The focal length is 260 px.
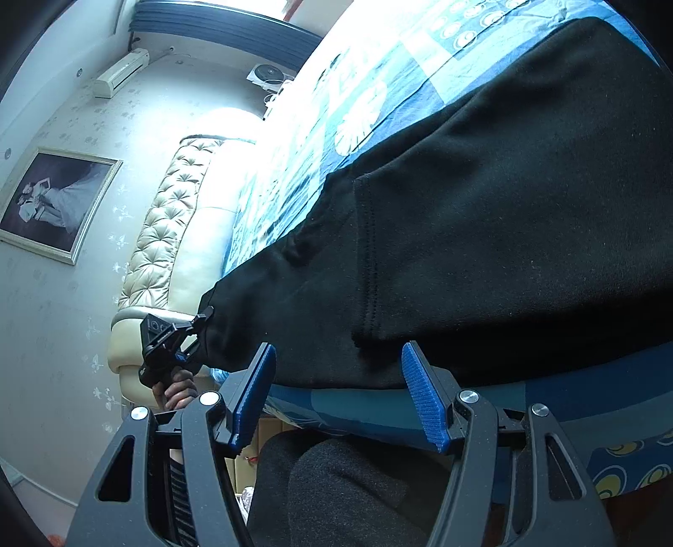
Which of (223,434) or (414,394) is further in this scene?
(414,394)

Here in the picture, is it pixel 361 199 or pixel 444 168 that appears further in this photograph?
pixel 361 199

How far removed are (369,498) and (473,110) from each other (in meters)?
0.272

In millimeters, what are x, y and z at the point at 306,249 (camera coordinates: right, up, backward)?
(-36, 33, -261)

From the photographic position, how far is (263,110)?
6.283 feet

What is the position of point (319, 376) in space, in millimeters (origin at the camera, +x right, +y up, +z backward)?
(-17, -79, -200)

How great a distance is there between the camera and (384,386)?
0.149 m

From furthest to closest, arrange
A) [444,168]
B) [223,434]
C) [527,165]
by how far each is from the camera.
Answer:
[444,168] > [527,165] > [223,434]

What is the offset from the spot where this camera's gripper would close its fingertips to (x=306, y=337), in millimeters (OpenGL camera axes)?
(-32, -14, -96)

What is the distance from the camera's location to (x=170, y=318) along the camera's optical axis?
96.5cm

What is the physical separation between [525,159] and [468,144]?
1.59 inches

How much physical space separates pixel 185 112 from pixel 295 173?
2.088m

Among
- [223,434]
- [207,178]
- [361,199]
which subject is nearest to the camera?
[223,434]

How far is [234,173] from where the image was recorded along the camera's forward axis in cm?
133.2

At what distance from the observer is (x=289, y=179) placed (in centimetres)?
53.2

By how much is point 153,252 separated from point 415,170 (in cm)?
136.1

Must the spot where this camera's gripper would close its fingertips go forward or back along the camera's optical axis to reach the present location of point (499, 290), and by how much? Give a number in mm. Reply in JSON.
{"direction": "back", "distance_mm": 37}

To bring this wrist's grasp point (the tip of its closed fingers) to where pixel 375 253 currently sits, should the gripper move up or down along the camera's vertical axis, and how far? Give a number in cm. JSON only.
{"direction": "up", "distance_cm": 5.5}

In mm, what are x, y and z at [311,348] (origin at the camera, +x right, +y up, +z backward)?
(-26, -58, -217)

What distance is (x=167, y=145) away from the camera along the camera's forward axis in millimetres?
1443

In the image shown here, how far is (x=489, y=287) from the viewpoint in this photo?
97mm

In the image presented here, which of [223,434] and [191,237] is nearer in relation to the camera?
[223,434]

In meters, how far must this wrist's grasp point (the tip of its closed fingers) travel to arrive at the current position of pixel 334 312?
0.075

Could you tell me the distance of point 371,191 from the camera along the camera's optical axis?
178 millimetres

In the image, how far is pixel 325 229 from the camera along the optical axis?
242mm

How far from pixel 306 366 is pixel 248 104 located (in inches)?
100.88

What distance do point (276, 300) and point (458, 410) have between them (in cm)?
25.2
